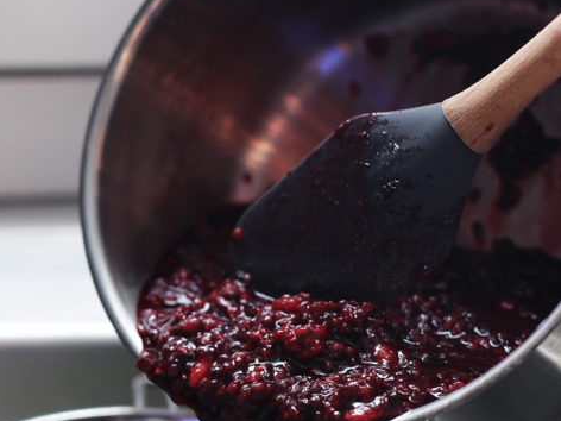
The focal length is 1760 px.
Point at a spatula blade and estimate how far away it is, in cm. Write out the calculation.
Pixel: (360, 209)
Endpoints: (253, 276), (467, 146)
Size in the image = sqrt((467 - 253)**2 + (276 - 146)**2) = 250 px
Actual size ~ 7.7 cm
Distance from the camera = focal length * actual size / size in the image = 1760 * 7.7 / 250 = 54.2 cm
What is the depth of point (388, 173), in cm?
53.9
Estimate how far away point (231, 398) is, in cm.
52.2
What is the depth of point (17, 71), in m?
0.746
